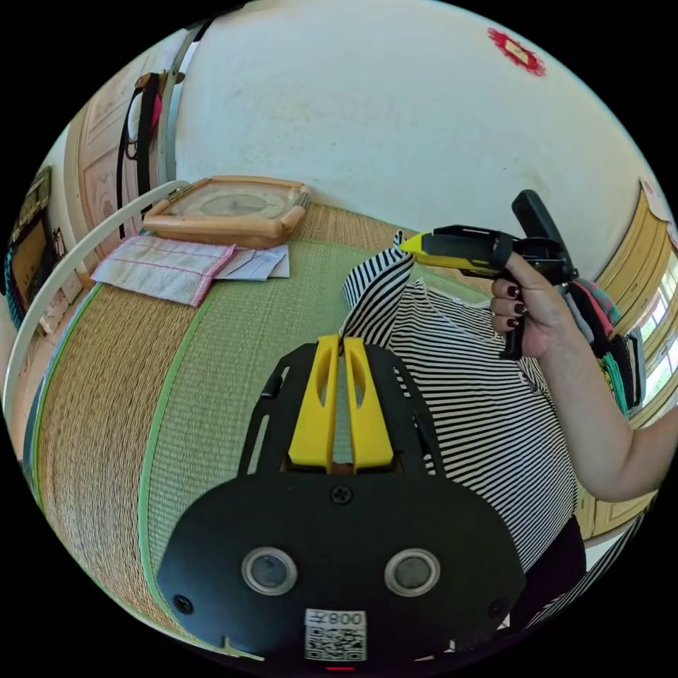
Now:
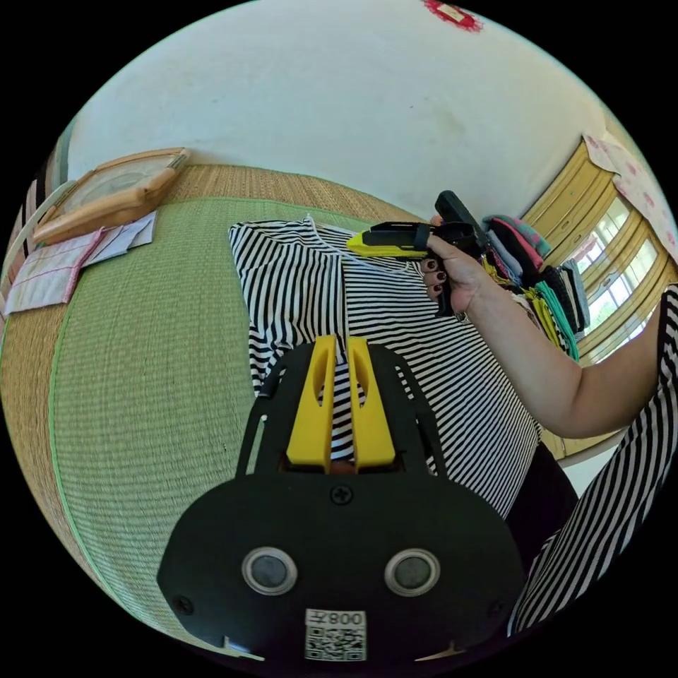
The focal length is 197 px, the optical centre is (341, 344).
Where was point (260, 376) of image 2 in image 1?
hidden
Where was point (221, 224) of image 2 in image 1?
[349, 274]
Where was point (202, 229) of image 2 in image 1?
[333, 276]
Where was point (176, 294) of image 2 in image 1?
[319, 335]
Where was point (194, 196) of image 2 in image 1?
[319, 238]
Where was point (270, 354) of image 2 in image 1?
hidden
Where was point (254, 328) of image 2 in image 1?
hidden
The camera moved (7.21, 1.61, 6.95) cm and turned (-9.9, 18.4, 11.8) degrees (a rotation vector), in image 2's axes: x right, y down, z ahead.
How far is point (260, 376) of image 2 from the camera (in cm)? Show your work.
In image 1: hidden, so can't triangulate
Estimated depth ≈ 18.4 cm
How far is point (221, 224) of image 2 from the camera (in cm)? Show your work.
In image 1: (349, 274)
Lens distortion: too large to triangulate
Estimated depth ≈ 26.7 cm
